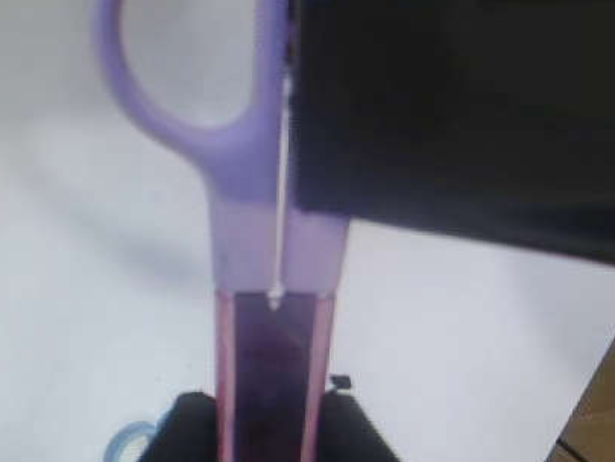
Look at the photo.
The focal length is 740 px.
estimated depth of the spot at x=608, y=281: 45.7 cm
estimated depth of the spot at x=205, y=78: 35.2 cm
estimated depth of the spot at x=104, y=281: 31.9 cm
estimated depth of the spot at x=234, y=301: 10.8 cm
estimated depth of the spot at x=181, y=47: 34.9 cm
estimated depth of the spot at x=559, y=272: 44.0 cm
